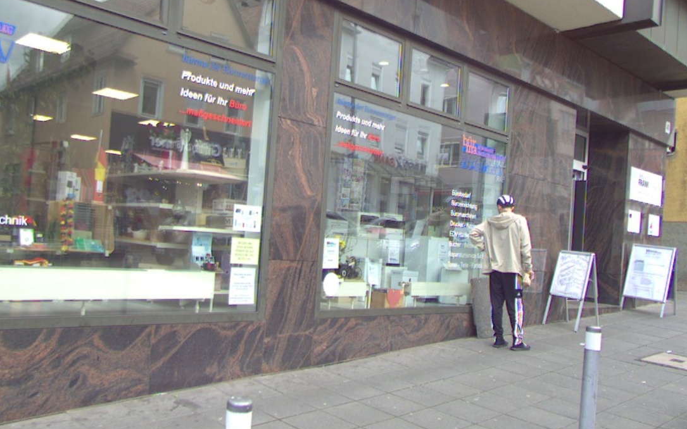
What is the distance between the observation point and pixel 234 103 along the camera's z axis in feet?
16.7

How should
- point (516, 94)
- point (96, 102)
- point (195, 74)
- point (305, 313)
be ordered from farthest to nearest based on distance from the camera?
point (96, 102) → point (516, 94) → point (305, 313) → point (195, 74)

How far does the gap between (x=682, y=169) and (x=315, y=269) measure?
1226 cm

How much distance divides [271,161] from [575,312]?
6.10 m

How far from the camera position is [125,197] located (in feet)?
22.8

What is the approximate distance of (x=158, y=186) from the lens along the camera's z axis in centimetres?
650

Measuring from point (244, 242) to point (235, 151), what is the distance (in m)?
1.19

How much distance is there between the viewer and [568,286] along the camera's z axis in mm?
9025

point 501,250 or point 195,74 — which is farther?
point 501,250

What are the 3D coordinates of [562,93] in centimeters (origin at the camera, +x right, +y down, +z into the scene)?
(298, -161, 919)

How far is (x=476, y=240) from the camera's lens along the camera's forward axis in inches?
295

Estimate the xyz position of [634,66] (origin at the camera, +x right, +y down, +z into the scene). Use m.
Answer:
(4.59, -2.28, 10.77)

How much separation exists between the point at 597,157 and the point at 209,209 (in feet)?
26.0

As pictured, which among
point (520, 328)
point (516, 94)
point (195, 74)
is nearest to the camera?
point (195, 74)

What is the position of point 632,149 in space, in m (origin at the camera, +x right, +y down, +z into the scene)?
(4.73, -1.04, 11.15)

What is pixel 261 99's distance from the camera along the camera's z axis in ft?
18.5

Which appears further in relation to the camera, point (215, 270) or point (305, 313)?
point (305, 313)

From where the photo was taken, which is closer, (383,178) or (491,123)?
(491,123)

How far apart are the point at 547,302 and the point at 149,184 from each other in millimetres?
5650

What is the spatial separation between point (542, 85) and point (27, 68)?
6.43m

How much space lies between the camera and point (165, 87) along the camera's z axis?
956cm

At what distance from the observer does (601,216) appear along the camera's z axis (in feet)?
37.3

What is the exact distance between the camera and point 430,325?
7.05 meters
